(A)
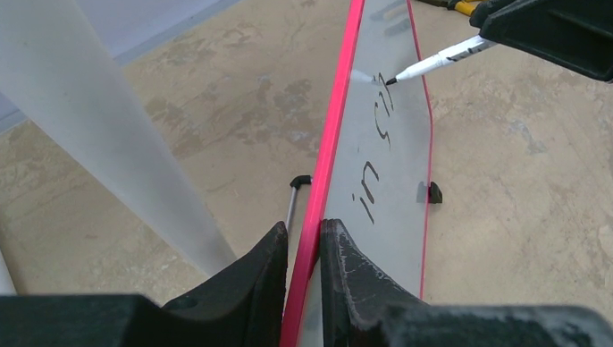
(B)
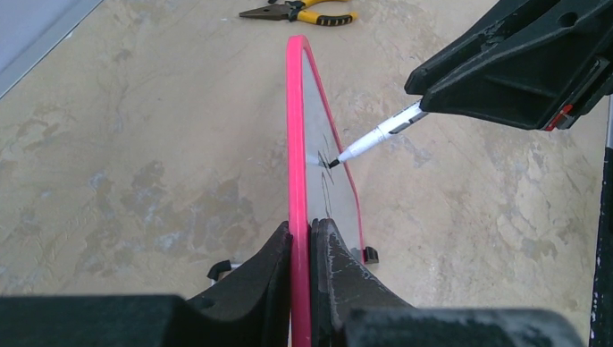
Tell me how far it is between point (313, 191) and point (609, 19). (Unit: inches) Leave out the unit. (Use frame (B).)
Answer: 6.7
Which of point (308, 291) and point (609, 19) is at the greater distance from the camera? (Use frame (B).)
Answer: point (609, 19)
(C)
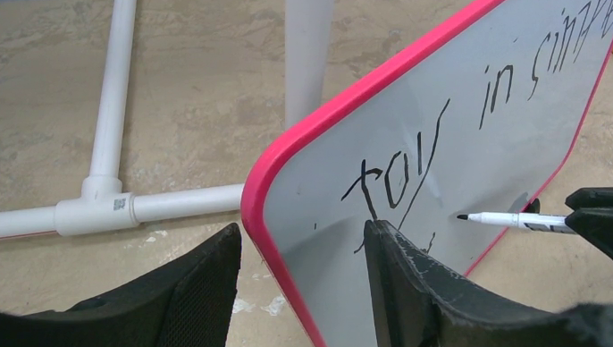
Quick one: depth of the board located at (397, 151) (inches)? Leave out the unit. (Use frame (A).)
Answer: 10.6
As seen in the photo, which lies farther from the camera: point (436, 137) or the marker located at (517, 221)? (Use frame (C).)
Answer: marker located at (517, 221)
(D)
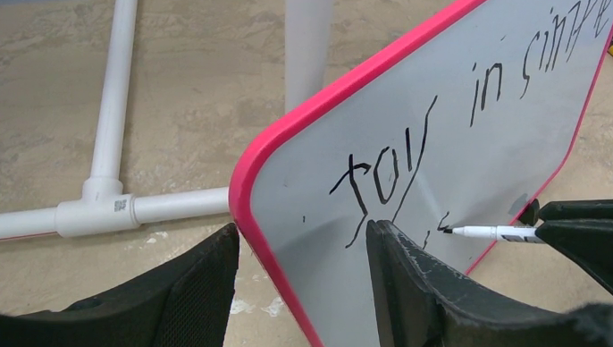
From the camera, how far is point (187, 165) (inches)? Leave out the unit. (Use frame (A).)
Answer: 18.3
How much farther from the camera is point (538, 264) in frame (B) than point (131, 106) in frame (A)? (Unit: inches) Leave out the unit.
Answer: 12.7
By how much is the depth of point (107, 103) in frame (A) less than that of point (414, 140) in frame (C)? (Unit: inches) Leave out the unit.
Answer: 2.6
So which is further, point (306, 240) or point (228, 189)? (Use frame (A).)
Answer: point (228, 189)
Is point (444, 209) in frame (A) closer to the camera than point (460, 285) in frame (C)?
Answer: no
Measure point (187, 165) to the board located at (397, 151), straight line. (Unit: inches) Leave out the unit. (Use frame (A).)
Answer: 11.2
